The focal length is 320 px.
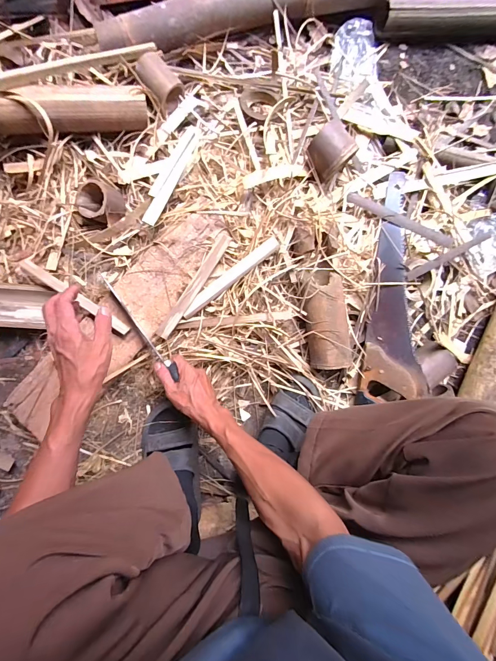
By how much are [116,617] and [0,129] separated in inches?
30.11

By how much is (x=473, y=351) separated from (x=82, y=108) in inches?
37.16

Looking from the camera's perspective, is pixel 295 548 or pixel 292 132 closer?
pixel 295 548

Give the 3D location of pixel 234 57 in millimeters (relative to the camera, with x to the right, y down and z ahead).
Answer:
(-30, -594, 685)

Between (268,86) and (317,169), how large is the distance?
224mm

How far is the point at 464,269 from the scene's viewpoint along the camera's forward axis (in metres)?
0.711

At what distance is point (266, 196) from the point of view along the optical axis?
2.073ft

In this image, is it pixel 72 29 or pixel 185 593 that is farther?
pixel 72 29

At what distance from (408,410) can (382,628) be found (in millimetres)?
249

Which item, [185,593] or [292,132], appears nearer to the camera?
[185,593]

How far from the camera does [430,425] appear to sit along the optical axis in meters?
0.374

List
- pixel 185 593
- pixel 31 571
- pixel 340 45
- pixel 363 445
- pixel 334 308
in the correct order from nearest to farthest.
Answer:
pixel 31 571, pixel 185 593, pixel 363 445, pixel 334 308, pixel 340 45

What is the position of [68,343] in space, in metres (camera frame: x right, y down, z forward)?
(-0.220, 0.016, 0.387)

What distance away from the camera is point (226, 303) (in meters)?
0.612

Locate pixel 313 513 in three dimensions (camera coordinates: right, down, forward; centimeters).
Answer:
(7.4, 20.8, 35.9)

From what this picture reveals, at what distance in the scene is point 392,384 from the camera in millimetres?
639

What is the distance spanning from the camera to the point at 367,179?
2.230 ft

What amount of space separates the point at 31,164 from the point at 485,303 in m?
1.015

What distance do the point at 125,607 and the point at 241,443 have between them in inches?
9.56

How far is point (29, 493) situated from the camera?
1.131 ft

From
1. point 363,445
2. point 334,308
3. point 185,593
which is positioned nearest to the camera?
point 185,593

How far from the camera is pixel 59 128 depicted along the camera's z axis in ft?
1.950

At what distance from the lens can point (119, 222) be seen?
62.8 cm
